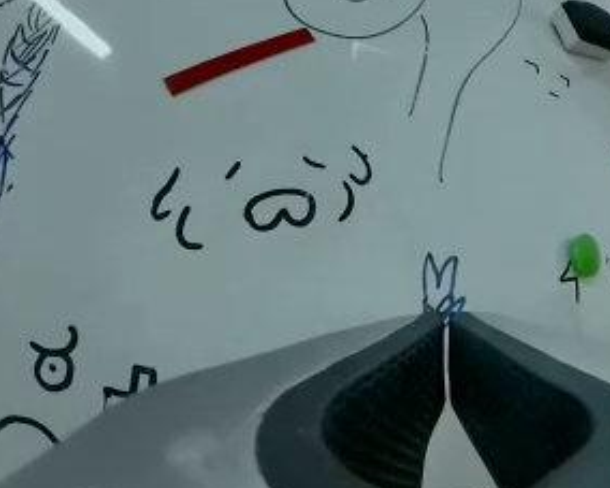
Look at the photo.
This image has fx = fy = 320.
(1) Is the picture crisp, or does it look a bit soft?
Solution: A bit soft
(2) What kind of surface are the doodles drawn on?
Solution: A glossy whiteboard
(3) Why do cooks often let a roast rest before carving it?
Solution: Resting helps the meat hold on to its juices when it is cut.
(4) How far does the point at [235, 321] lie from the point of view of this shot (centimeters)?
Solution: The depth is 13.5 cm.
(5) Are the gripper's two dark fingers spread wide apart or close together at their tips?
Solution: The tips are close together, nearly touching.
